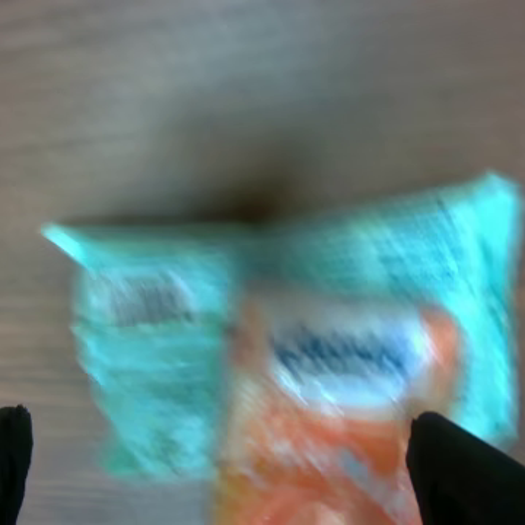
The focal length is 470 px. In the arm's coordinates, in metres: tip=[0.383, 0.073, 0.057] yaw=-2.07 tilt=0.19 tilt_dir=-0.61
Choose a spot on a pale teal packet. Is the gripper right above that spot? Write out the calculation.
Pale teal packet: at (423, 247)
Where the gripper would land: (220, 342)
Error right in the picture ≈ 0.051 m
Error up in the picture ≈ 0.032 m
Picture right, in the arm's axes = (cos(yaw), sin(yaw)) = (cos(-2.07), sin(-2.07)) = (-0.479, -0.878)
Picture up, in the arm's axes = (-sin(yaw), cos(yaw)) = (0.878, -0.479)
Move = error right × picture right + error up × picture up = 0.051 × (-0.479, -0.878) + 0.032 × (0.878, -0.479) = (0.004, -0.060) m
Goal = tip + move = (0.383, 0.073) + (0.004, -0.060) = (0.387, 0.013) m
Distance to move = √(0.004² + (-0.060)²) = 0.060 m
Lined up (within 0.02 m)? 0.060 ≥ 0.02, so no
